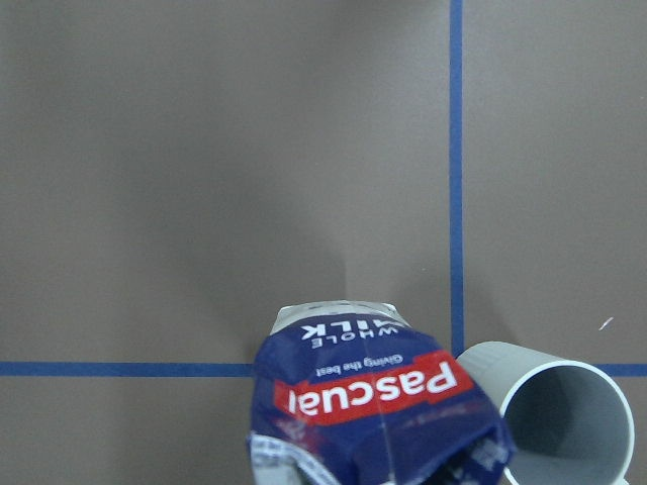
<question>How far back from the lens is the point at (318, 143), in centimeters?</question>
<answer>35.9 centimeters</answer>
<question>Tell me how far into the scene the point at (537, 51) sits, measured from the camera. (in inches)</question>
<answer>14.9 inches</answer>
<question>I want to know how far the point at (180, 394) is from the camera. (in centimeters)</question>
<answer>34.0 centimeters</answer>
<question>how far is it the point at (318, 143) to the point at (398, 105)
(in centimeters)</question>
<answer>7.0 centimeters</answer>
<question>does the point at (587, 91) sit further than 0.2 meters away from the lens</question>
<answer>yes</answer>
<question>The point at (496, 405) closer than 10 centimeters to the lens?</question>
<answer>no</answer>
